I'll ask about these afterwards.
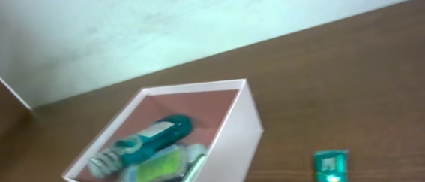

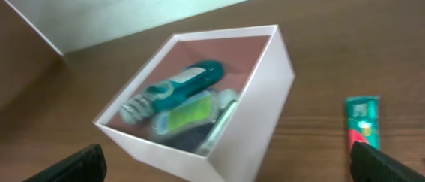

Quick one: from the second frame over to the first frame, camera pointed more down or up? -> up
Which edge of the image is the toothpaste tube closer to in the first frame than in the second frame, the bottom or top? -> bottom
